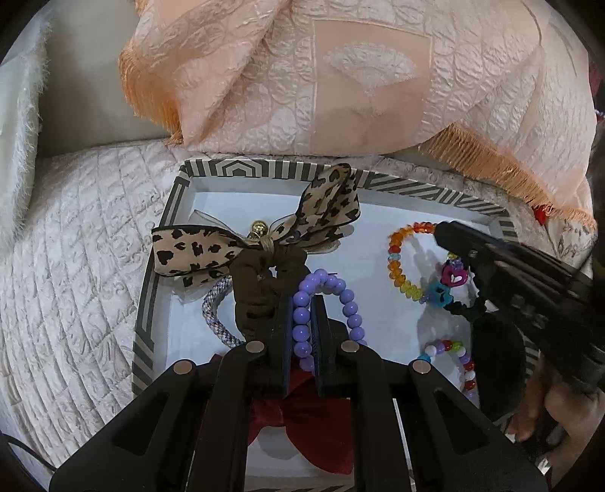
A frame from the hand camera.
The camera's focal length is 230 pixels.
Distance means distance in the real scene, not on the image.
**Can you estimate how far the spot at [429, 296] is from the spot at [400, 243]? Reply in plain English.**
In the real scene, the spot at [400, 243] and the spot at [429, 296] are separated by 2.0 in, point to point.

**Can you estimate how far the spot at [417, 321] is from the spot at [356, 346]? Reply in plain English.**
In the real scene, the spot at [356, 346] and the spot at [417, 321] are separated by 4.3 in, point to point.

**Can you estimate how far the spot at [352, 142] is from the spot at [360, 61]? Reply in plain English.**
In the real scene, the spot at [360, 61] and the spot at [352, 142] are separated by 3.1 in, point to point.

